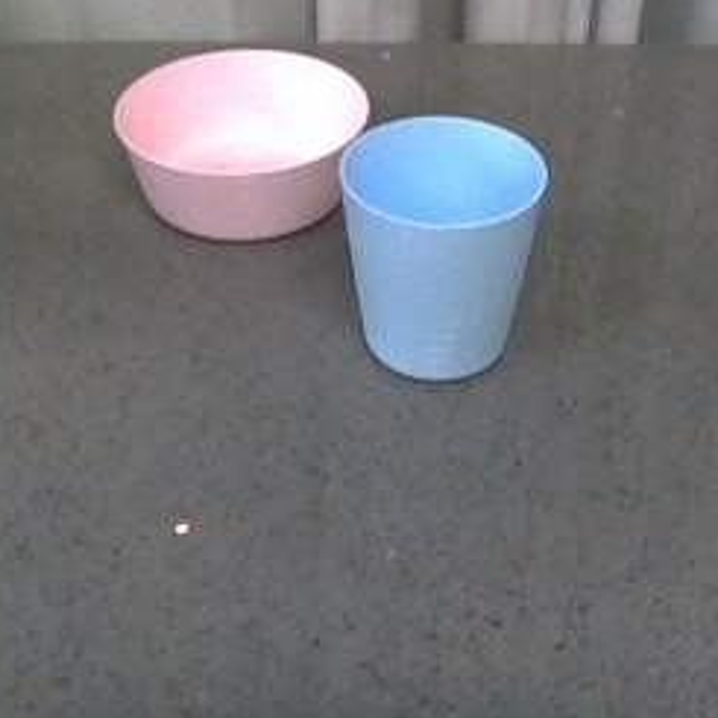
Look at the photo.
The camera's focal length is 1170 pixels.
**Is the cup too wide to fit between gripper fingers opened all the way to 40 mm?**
yep

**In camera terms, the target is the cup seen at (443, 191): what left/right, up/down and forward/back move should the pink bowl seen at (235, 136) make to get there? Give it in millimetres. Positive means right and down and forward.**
(+97, +32, -132)

